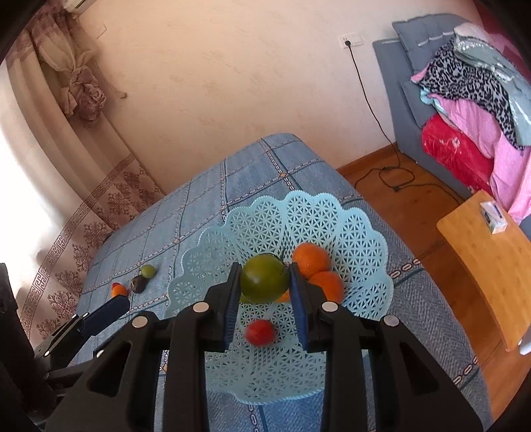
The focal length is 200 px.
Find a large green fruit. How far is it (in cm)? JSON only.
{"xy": [264, 279], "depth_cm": 11.0}
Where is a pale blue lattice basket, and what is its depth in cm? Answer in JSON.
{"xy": [277, 372], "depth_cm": 12.9}
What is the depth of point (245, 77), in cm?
93.3
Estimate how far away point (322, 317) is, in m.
0.073
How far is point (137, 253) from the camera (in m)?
0.437
